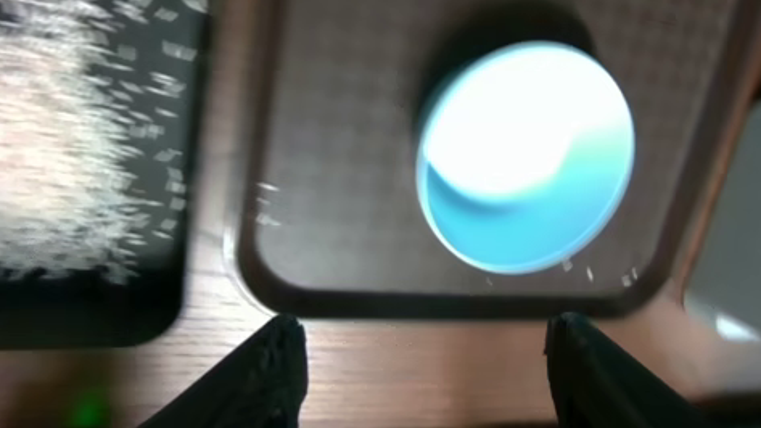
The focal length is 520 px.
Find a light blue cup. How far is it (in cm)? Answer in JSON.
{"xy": [523, 168], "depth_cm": 31.2}
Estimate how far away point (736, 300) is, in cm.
35.8
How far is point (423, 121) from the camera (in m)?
0.29
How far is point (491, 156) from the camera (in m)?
0.31
